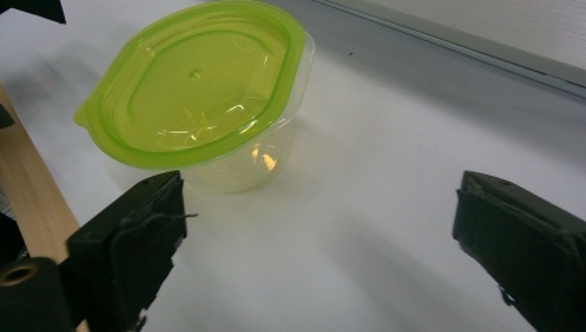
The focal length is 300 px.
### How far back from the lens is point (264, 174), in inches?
7.1 inches.

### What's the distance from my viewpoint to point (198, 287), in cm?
15.5 centimeters.

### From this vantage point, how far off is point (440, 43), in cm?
19.6 centimeters.

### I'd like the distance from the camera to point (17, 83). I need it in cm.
28.4 centimeters.

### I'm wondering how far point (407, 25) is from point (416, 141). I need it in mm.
89 millimeters.

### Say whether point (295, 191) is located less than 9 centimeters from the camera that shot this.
No.

